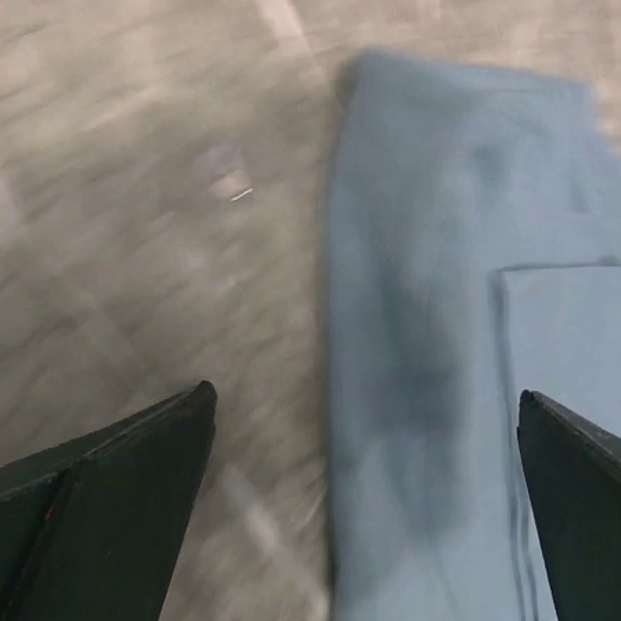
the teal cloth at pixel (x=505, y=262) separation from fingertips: 4 in
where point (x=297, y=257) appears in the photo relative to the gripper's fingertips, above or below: above
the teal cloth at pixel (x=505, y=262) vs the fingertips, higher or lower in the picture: higher
